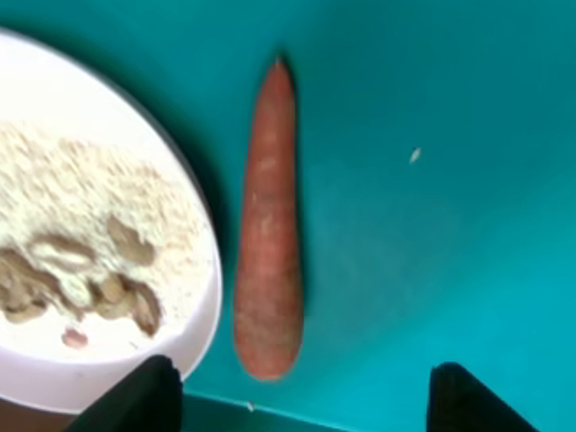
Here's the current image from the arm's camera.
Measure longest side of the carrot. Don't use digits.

five inches

